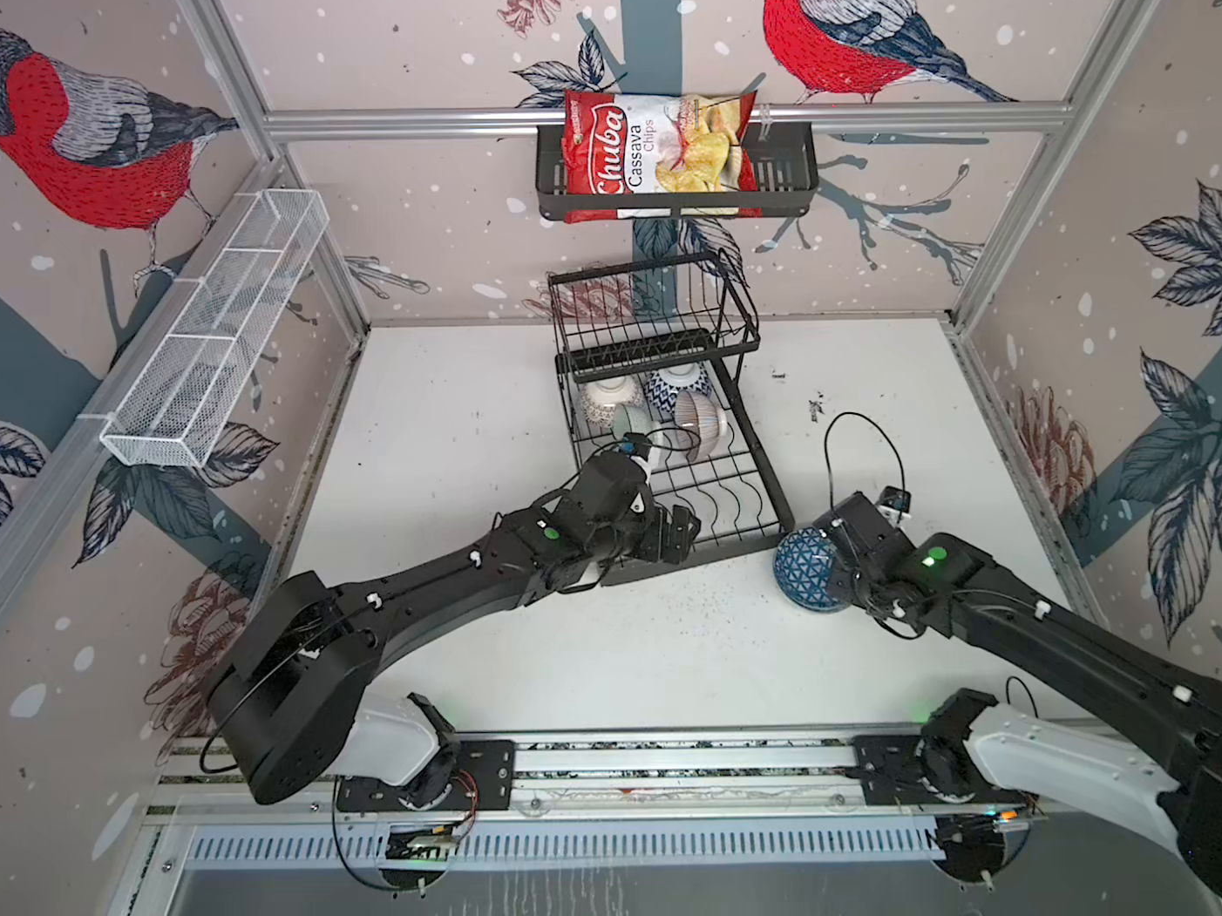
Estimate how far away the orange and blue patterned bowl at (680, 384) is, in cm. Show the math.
Endpoints: (651, 398), (708, 369)
Real span: about 10.9 cm
Apparent span = sqrt((708 - 651)^2 + (398 - 369)^2) = 64 px
Focal length: about 630 px
Depth = focal length * real span / apparent span = 630 * 10.9 / 64 = 107.3 cm
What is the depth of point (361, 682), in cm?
42.6
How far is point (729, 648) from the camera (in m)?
0.845
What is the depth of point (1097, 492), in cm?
92.4
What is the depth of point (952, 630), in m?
0.568
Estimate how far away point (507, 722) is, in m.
0.806
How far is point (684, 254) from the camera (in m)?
1.162
